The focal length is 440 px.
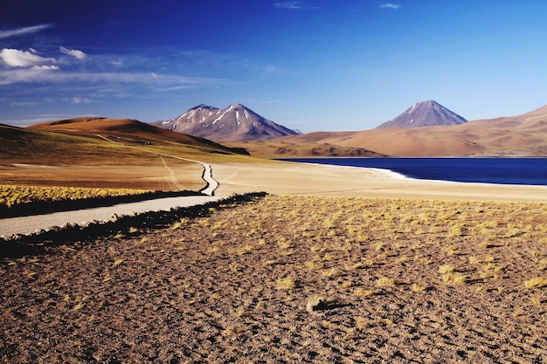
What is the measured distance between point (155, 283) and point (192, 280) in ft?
2.53

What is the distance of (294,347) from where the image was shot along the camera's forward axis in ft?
19.8

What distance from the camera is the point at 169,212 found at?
754 inches

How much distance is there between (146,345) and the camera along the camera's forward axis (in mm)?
6156

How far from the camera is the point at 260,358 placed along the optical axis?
5766mm

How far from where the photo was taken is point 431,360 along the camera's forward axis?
5.64 meters

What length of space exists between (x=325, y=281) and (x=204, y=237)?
5.99m

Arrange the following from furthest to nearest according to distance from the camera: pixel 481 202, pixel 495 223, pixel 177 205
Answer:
1. pixel 481 202
2. pixel 177 205
3. pixel 495 223

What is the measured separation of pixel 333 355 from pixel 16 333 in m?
4.69

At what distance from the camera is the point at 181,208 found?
20.6 metres

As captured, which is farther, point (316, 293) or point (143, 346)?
point (316, 293)

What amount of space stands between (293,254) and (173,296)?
449 cm

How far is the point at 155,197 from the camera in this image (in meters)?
26.2

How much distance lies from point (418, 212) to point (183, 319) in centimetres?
1630

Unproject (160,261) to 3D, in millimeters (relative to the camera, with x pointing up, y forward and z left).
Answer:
(-2037, 11188, 2898)

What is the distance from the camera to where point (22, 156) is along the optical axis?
251ft

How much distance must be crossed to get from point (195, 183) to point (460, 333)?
37553mm

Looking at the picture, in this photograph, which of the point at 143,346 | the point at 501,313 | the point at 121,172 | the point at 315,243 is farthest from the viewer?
the point at 121,172

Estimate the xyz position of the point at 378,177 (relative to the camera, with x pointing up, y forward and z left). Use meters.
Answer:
(0.62, 62.44, -15.05)

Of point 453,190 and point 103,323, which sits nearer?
point 103,323

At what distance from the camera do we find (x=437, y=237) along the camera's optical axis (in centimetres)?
1445

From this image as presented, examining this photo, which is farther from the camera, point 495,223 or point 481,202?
point 481,202

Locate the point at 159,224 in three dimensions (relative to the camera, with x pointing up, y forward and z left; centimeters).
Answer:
(-165, 1683, 439)
